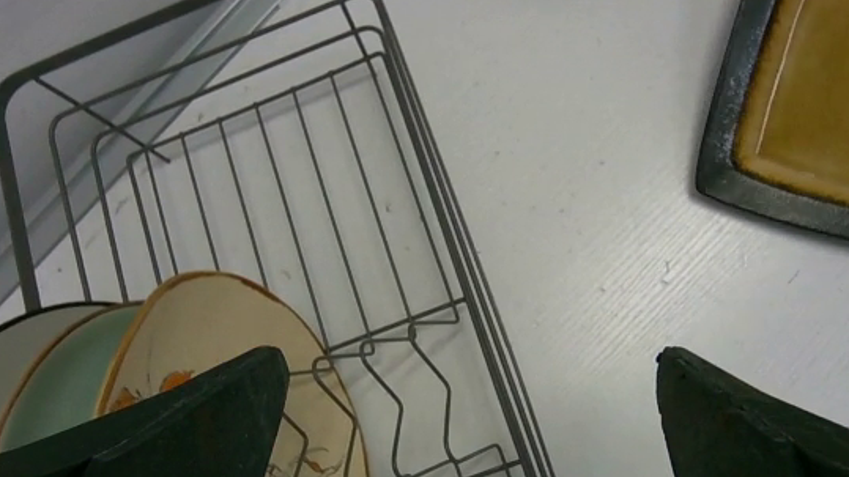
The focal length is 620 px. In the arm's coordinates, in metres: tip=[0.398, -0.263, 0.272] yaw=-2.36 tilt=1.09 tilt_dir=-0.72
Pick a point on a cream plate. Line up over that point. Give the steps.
Cream plate: at (200, 320)
Where the gripper would land: (538, 397)
Gap right in the picture ≈ -0.166 m
Gap up in the picture ≈ 0.035 m
Picture right, in the arm's axes = (cos(yaw), sin(yaw)) = (cos(-2.36), sin(-2.36)) = (-0.710, -0.704)
Picture up, in the arm's axes = (-sin(yaw), cos(yaw)) = (0.704, -0.710)
Move = gap right * picture right + gap up * picture up = -0.166 * (-0.710, -0.704) + 0.035 * (0.704, -0.710) = (0.143, 0.092) m
Goal = tip + move = (0.398, -0.263) + (0.143, 0.092) = (0.541, -0.171) m
Length of the move = sqrt(0.143^2 + 0.092^2) = 0.170 m
Lined up to begin with (within 0.02 m)? 0.170 >= 0.02, so no
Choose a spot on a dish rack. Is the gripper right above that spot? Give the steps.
Dish rack: at (271, 158)
Where the gripper would land: (538, 397)
Gap right in the picture ≈ -0.193 m
Gap up in the picture ≈ 0.175 m
Picture right, in the arm's axes = (cos(yaw), sin(yaw)) = (cos(-2.36), sin(-2.36)) = (-0.710, -0.704)
Picture up, in the arm's axes = (-sin(yaw), cos(yaw)) = (0.704, -0.710)
Move = gap right * picture right + gap up * picture up = -0.193 * (-0.710, -0.704) + 0.175 * (0.704, -0.710) = (0.260, 0.012) m
Goal = tip + move = (0.398, -0.263) + (0.260, 0.012) = (0.658, -0.251) m
Length of the move = sqrt(0.260^2 + 0.012^2) = 0.260 m
Lined up (within 0.02 m)? 0.260 >= 0.02, so no
